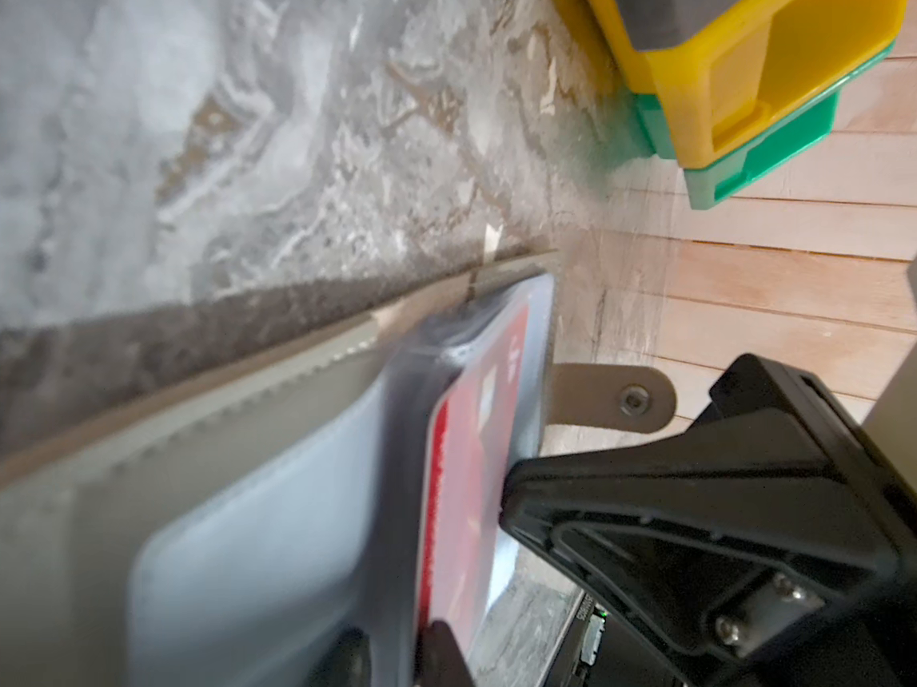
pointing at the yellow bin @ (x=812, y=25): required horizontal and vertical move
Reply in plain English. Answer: The move is 0.144 m right and 0.098 m up.
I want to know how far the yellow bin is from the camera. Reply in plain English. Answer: Its depth is about 0.181 m.
